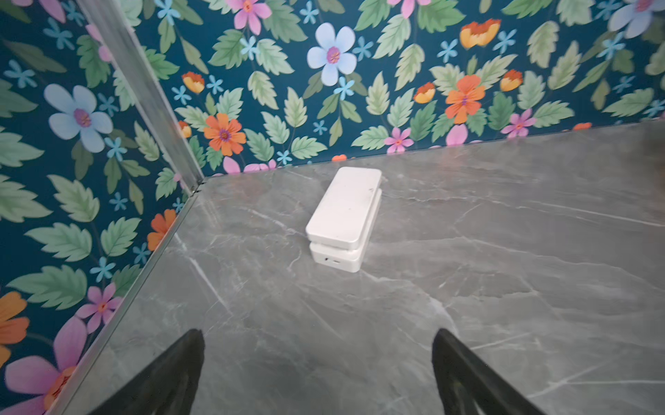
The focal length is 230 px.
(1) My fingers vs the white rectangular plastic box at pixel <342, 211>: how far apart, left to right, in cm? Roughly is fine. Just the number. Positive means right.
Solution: 3
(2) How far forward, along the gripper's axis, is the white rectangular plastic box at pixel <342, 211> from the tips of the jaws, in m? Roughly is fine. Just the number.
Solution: 0.20
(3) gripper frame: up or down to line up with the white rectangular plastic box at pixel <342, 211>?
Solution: down
